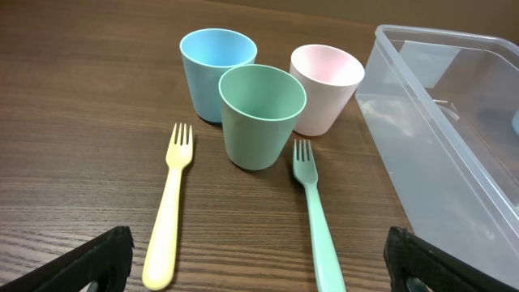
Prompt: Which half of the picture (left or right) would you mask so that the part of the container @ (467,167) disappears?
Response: Right

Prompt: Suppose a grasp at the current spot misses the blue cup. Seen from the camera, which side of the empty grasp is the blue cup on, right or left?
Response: Left

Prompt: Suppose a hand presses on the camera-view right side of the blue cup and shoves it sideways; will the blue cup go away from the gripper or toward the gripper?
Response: Away from the gripper

